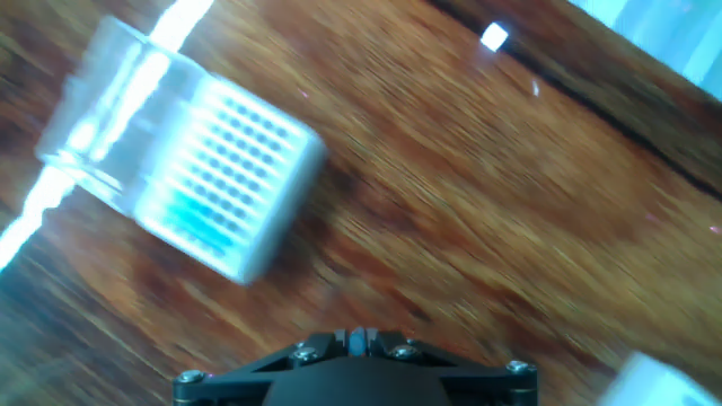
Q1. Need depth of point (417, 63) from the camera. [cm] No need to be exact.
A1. 41 centimetres.

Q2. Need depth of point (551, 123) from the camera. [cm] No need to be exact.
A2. 40 centimetres.

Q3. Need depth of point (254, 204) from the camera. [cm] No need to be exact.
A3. 36 centimetres.

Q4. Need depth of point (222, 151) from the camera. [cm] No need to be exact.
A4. 36 centimetres.

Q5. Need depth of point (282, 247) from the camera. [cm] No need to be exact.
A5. 41 centimetres.

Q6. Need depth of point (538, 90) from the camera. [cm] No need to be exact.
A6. 41 centimetres.

